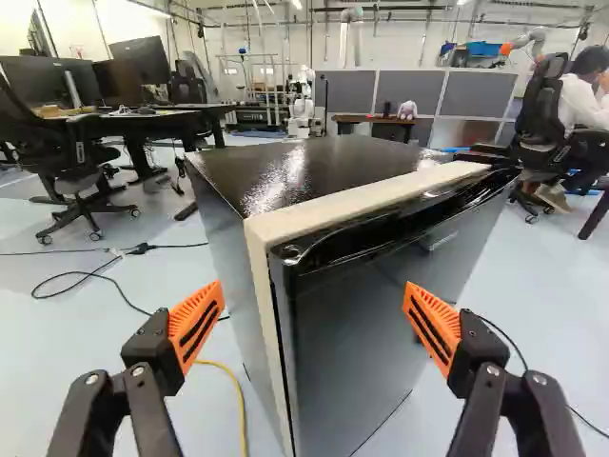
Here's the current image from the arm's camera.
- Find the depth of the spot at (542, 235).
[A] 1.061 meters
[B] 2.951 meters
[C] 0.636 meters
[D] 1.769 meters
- D
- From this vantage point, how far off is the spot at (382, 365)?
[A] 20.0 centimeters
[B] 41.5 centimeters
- B
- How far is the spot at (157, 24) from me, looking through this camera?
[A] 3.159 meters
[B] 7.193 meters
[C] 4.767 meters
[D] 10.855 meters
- C
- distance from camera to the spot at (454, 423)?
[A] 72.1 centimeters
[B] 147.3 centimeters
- A
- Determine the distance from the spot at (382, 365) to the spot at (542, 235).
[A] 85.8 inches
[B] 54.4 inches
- A
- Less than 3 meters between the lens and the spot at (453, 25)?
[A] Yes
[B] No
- B
